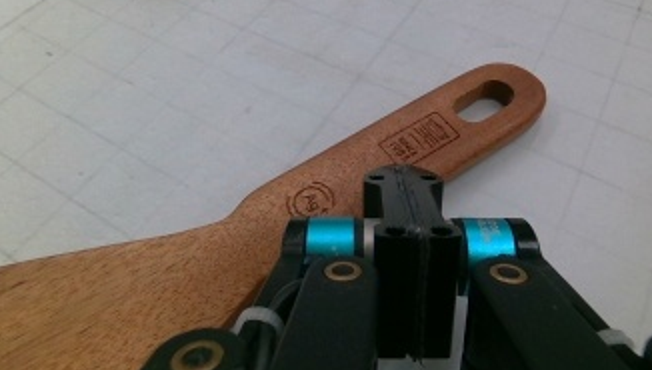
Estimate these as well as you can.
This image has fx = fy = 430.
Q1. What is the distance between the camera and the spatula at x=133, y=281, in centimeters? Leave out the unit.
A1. 9.1

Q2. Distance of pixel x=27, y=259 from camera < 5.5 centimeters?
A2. no

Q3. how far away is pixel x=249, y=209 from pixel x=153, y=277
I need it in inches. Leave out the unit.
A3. 0.9

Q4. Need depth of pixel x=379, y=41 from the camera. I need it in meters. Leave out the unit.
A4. 0.146

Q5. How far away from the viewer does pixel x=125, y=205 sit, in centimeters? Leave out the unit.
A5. 11.9

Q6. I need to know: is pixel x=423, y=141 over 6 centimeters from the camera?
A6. yes

